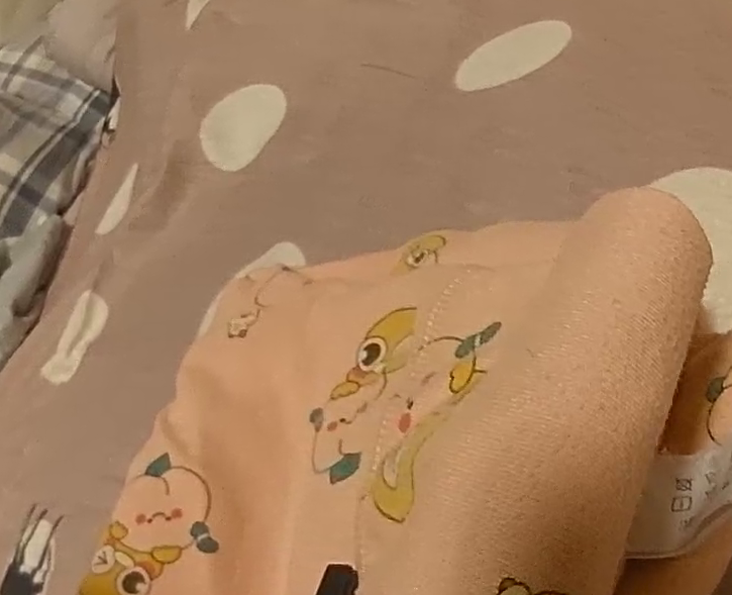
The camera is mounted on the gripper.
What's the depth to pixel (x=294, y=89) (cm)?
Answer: 41.2
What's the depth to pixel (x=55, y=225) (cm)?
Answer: 65.1
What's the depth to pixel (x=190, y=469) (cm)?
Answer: 16.8
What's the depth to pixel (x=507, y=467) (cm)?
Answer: 7.0
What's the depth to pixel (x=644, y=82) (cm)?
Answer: 23.3
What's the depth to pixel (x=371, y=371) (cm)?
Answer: 15.6
